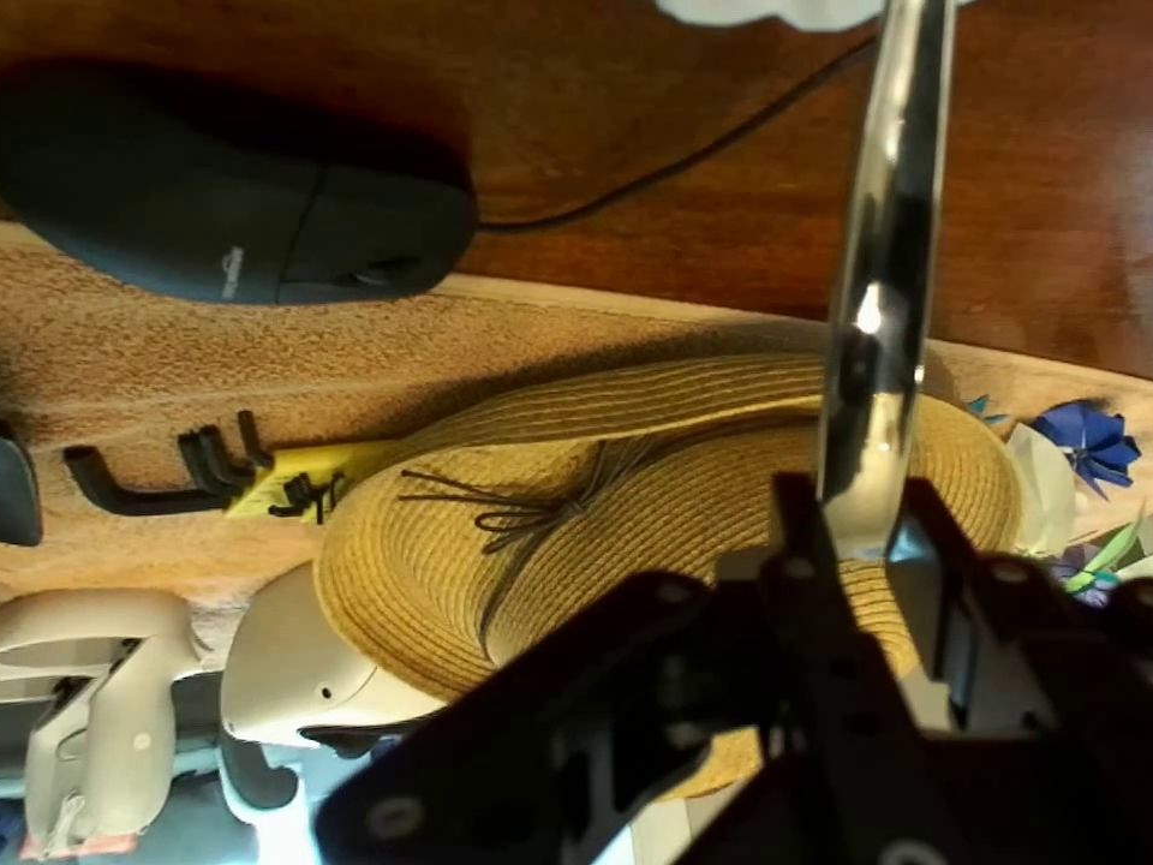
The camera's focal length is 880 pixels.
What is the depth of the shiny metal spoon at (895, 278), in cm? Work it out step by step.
Actual span ≈ 1.5 cm
Edges: (841, 272), (931, 283)
Span in pixels = √((931 − 841)² + (283 − 272)²) = 91 px
Distance from the camera = focal length × actual span ÷ span in pixels = 880 × 1.5 ÷ 91 = 14.5 cm
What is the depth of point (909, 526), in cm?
14.9
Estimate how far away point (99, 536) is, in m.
0.41
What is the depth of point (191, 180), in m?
0.18
